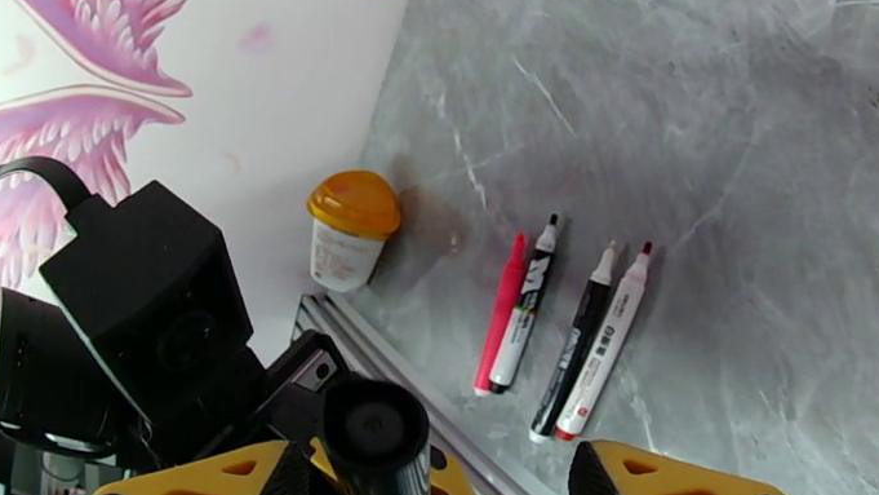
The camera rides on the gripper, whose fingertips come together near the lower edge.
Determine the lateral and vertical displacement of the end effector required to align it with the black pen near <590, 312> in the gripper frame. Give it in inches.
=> right: 3.6 / down: 4.9
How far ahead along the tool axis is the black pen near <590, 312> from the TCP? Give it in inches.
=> 7.7
